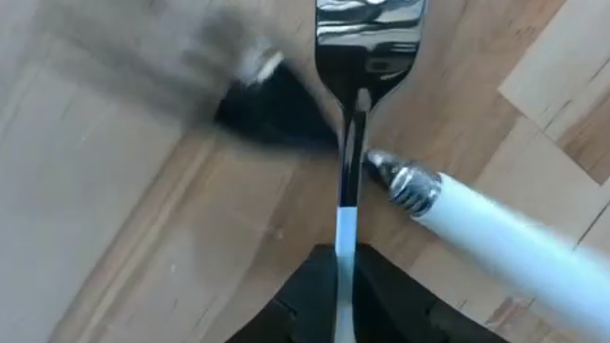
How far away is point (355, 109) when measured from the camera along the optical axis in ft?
0.284

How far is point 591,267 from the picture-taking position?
112 millimetres

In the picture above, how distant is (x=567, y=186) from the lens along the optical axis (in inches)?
4.13

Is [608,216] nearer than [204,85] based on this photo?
No

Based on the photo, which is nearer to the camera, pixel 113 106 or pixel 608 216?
pixel 113 106

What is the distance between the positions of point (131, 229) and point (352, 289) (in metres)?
0.050

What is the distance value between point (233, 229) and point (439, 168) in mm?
49

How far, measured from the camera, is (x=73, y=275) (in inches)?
3.63

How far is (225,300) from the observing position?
0.325 ft

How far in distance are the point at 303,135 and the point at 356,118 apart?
12mm

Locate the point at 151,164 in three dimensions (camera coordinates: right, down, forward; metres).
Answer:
(-0.032, -0.001, 0.088)

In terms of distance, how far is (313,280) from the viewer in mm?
81

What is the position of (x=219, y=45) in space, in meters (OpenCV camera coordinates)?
(-0.017, -0.025, 0.084)

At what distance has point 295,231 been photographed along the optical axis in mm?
97

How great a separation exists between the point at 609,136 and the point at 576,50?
0.024 m

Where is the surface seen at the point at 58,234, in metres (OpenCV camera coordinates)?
(-0.053, 0.014, 0.089)

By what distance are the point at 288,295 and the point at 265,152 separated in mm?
31

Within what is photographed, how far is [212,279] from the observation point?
97mm

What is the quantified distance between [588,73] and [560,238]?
41 mm

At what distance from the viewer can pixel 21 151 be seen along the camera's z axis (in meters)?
0.084
